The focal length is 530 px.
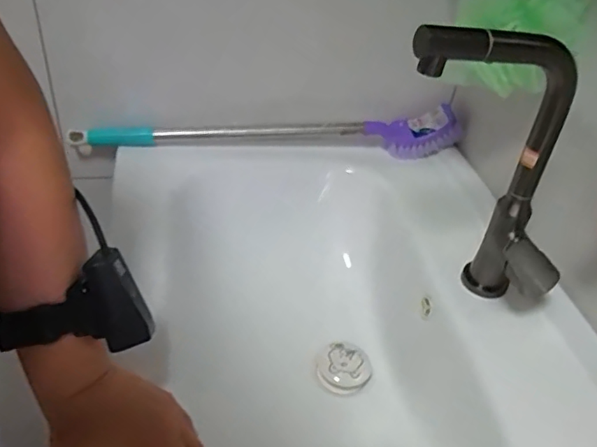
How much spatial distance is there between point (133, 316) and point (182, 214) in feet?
1.232

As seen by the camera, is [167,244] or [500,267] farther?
[167,244]

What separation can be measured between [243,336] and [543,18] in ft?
1.629

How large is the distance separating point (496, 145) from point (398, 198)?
16.2 centimetres

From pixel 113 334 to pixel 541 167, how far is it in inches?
15.65

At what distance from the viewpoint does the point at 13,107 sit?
339 mm

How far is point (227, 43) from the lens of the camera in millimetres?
825

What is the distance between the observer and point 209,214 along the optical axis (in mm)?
749

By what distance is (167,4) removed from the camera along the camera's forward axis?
801 millimetres

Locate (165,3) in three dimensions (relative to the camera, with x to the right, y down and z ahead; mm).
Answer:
(-200, -332, 800)

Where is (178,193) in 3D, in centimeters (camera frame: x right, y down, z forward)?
(-17.0, -4.2, 75.4)

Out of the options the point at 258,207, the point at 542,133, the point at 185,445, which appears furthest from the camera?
the point at 258,207

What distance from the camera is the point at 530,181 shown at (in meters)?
0.504

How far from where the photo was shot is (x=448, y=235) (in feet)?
2.206

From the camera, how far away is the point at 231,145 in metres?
0.768

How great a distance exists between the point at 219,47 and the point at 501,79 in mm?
457

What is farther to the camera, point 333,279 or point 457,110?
point 457,110

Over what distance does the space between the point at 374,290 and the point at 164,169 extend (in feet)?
1.112

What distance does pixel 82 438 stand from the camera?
0.373 metres

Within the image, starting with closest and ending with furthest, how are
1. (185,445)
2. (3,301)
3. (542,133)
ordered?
(3,301), (185,445), (542,133)

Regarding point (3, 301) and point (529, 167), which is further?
point (529, 167)

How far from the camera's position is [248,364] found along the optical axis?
0.677m

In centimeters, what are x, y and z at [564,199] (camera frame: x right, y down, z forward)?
(31.6, -2.9, 63.2)
